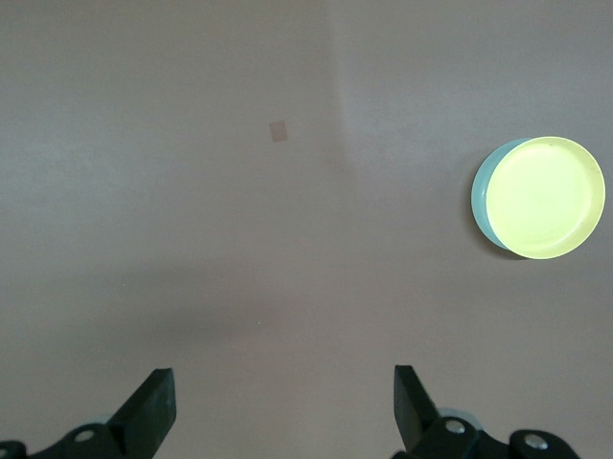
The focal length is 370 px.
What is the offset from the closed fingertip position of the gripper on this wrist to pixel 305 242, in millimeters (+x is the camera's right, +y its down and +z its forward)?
(3, -48, 425)

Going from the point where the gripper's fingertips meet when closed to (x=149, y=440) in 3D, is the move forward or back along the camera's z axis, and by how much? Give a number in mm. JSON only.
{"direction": "back", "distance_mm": 37}

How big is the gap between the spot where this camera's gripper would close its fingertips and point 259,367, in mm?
485

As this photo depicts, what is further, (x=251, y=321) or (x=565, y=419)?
(x=565, y=419)

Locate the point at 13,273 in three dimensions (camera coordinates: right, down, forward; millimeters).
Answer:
(-470, 64, 585)

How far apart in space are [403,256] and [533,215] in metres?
0.212

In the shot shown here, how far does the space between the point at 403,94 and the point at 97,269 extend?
21.73 inches

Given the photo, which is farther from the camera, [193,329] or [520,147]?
[193,329]

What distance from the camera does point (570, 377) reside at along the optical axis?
2.080ft

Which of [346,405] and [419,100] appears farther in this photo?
[346,405]

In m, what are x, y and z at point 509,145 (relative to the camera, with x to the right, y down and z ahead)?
(0.303, -0.134, 0.561)

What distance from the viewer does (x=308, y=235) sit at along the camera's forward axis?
0.588 metres

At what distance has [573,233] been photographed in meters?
0.579

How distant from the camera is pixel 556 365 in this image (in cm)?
63.1

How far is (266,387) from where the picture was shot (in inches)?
24.48

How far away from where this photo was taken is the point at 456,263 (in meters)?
0.602

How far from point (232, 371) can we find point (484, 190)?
19.44 inches

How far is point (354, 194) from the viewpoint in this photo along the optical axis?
0.582 meters

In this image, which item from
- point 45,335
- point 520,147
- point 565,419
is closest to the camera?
point 520,147

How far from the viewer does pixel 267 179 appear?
0.575 metres

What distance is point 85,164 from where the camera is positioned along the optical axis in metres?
0.564

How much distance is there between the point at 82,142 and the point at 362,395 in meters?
0.605

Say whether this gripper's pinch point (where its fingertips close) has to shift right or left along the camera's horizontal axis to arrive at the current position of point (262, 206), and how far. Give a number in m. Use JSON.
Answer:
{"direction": "left", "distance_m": 0.062}

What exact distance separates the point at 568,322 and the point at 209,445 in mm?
646

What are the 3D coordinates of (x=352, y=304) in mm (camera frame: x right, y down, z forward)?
(71, 116, 606)

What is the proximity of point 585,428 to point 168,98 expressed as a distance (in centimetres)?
89.0

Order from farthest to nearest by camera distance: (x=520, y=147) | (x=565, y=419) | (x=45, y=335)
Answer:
(x=565, y=419) → (x=45, y=335) → (x=520, y=147)
